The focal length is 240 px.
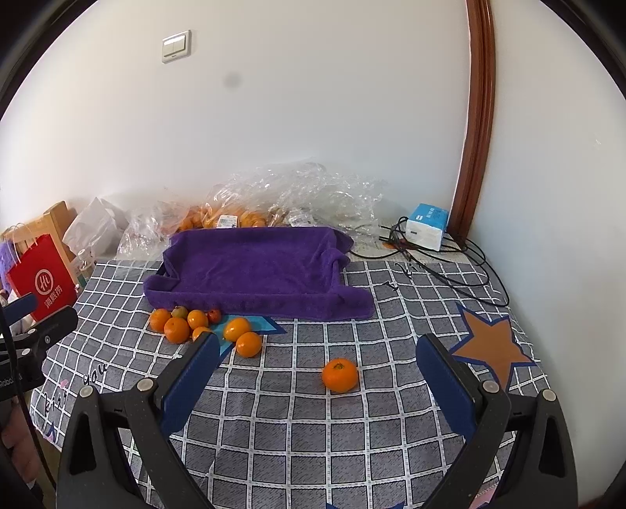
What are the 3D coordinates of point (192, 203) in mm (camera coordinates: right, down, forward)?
(-367, -186, 623)

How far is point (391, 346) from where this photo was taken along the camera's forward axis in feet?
1.025

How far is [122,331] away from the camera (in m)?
0.301

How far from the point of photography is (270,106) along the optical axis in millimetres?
492

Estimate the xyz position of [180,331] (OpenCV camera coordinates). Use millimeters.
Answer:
(-197, 93, 297)

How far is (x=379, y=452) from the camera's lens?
19.8cm

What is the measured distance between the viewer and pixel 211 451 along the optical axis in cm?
18.8

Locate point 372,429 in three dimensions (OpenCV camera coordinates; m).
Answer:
(0.061, 0.182, 0.219)

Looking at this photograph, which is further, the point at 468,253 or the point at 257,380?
the point at 468,253

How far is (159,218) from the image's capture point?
0.490 m

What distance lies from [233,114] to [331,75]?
264 millimetres

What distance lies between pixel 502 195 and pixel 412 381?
50.3 centimetres

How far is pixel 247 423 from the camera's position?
0.222m

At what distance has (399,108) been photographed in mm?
491

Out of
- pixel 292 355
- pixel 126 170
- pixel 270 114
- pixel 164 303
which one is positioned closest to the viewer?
pixel 292 355

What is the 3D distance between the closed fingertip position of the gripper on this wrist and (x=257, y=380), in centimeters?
19.0

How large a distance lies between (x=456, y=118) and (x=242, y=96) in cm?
56.6

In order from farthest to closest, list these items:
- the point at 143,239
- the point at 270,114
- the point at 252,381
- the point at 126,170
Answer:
the point at 126,170 > the point at 270,114 > the point at 143,239 > the point at 252,381

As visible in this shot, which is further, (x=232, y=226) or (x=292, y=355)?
(x=232, y=226)

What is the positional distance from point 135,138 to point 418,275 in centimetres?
84.9

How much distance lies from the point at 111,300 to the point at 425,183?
81.9 centimetres

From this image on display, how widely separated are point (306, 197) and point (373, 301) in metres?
0.317

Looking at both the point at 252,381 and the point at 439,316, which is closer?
the point at 252,381

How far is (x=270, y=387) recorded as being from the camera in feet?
0.864

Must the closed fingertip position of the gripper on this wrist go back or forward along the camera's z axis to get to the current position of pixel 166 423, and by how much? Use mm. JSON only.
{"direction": "back", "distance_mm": 75}

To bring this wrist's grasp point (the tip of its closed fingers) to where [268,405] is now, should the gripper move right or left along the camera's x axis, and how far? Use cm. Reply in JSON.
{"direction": "left", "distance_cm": 5.9}

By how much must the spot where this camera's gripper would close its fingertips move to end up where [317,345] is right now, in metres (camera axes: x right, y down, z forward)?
(-0.002, 0.072, 0.189)
